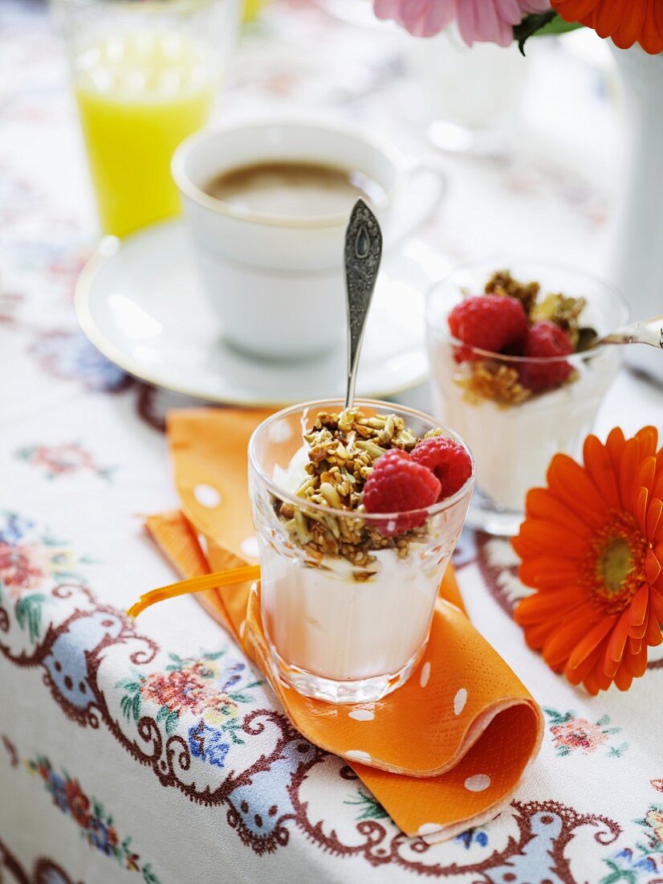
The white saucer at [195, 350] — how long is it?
About 5.7 inches.
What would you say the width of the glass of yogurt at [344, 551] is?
About 2.3 inches.
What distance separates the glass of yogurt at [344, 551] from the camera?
About 17.0 inches.
